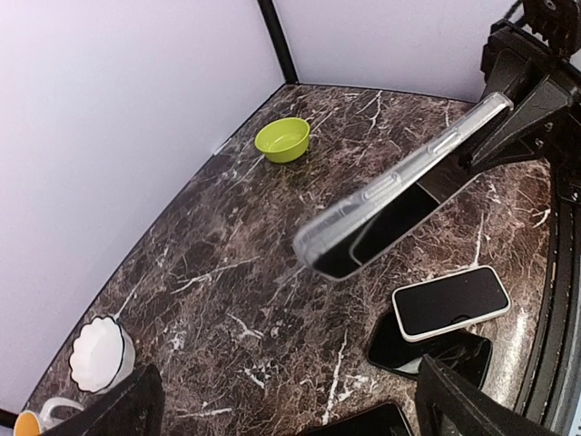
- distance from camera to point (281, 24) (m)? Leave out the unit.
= 0.780
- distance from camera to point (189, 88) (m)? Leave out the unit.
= 0.652
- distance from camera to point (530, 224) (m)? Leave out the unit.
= 0.374
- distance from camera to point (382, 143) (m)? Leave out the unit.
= 0.579
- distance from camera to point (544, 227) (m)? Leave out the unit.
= 0.362
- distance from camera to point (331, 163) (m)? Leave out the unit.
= 0.587
